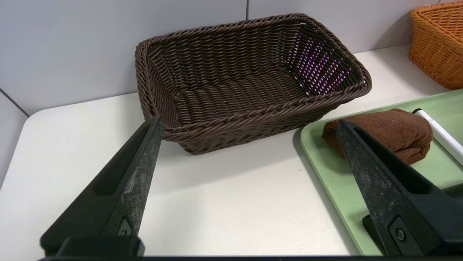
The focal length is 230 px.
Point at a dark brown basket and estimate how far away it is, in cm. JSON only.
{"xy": [241, 80], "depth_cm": 43.5}
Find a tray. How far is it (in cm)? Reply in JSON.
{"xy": [439, 168], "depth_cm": 33.3}
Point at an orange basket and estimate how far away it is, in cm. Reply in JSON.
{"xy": [436, 51], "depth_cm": 42.3}
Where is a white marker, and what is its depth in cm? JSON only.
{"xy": [454, 148], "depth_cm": 33.8}
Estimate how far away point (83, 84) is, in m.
0.392
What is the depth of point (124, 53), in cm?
37.0
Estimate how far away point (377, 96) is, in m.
0.427
